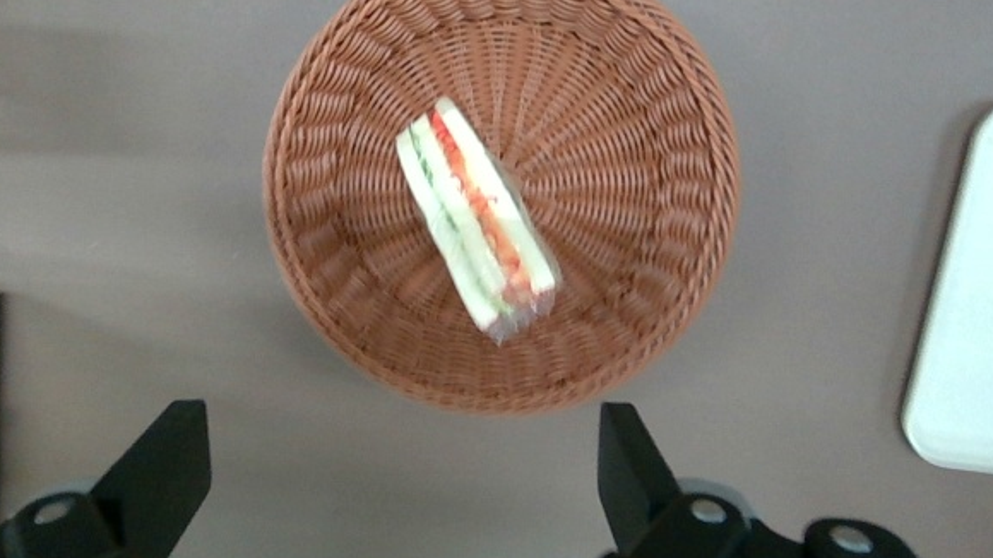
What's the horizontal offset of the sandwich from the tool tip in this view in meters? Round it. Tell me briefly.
Close to 0.02 metres right.
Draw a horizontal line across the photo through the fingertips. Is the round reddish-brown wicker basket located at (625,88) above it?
Yes.
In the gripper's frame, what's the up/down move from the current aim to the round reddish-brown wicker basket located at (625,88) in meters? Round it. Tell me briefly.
Roughly 0.08 metres up.
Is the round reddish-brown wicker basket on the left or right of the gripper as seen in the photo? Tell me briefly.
Right for the round reddish-brown wicker basket.
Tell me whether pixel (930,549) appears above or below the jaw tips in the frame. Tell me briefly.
Pixel (930,549) appears below the jaw tips in the frame.
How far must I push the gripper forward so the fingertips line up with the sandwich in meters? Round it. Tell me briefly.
Around 0.21 metres to go.
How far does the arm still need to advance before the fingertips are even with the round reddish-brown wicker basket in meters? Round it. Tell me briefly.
Something like 0.30 metres.
